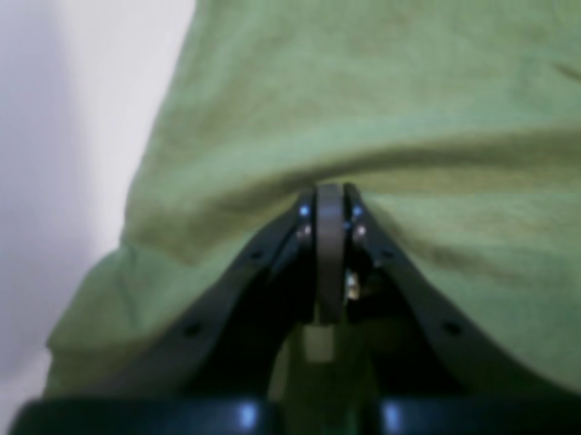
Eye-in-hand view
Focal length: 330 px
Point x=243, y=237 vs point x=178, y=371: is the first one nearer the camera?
No.
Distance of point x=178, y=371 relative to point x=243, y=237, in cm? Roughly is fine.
7
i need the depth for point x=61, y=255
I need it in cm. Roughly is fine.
13
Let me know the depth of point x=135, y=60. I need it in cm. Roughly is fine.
14
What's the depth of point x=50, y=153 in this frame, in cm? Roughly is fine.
14
